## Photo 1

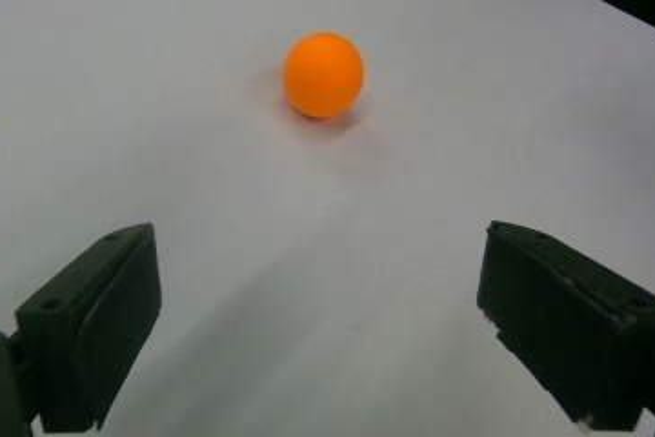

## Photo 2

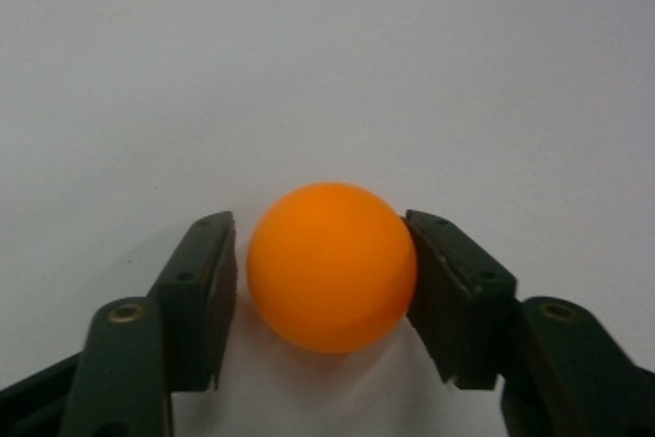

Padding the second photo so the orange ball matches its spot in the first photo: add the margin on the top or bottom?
bottom
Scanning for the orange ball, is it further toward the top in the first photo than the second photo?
yes
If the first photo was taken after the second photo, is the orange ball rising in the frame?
yes
